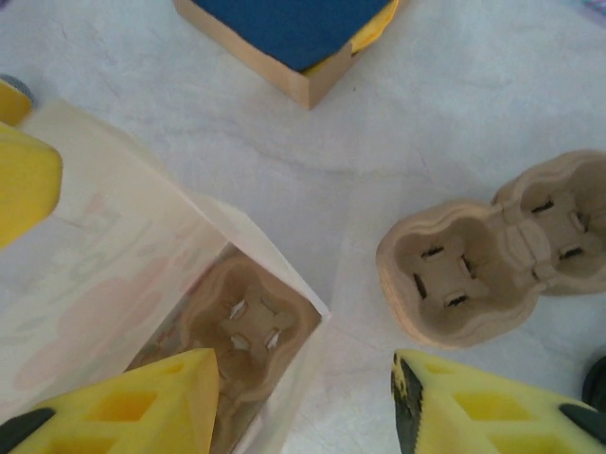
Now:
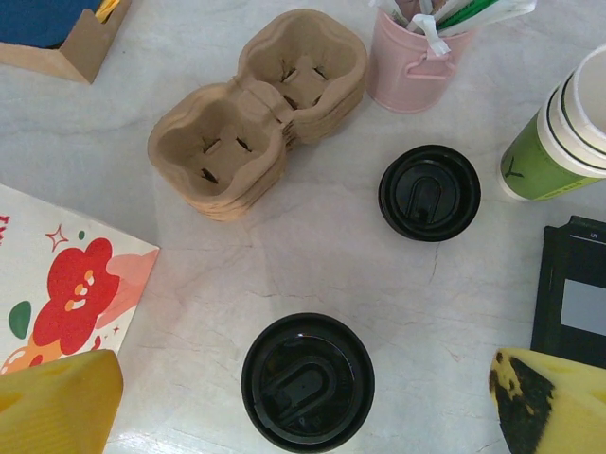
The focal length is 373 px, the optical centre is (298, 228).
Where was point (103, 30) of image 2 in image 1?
[347, 62]
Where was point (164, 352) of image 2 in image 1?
[293, 435]
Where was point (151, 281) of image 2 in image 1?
[305, 354]
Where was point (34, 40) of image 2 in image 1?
[284, 54]
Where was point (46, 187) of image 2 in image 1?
[230, 204]
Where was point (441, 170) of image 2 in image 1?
out of view
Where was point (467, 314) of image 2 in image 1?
out of view
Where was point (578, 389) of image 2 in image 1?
on the gripper
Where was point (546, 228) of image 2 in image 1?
out of view
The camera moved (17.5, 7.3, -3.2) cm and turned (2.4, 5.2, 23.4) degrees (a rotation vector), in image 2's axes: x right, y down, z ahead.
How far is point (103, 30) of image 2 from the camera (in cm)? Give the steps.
In image 1: (347, 62)
Lens distortion: small
Without the rotation = (347, 62) rotated by (-2.4, -5.2, -23.4) degrees = (248, 81)
Shift in x = 248 - 103 = 145 px
Pixels from centre = 248 - 298 = -50 px
Depth = (focal length · move right - pixels from centre · move ahead) / shift = (373 · 17.5 - (-50) · (-3.2)) / 145 = (6527.5 - 160) / 145 = 6367.5 / 145 = 43.9 cm
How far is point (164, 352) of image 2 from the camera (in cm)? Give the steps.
In image 1: (293, 435)
Lens distortion: small
Without the rotation = (293, 435) rotated by (-2.4, -5.2, -23.4) degrees = (347, 446)
Shift in x = 347 - 164 = 183 px
Pixels from centre = 347 - 298 = 49 px
Depth = (focal length · move right - pixels from centre · move ahead) / shift = (373 · 17.5 - 49 · (-3.2)) / 183 = (6527.5 - (-156.8)) / 183 = 6684.3 / 183 = 36.5 cm
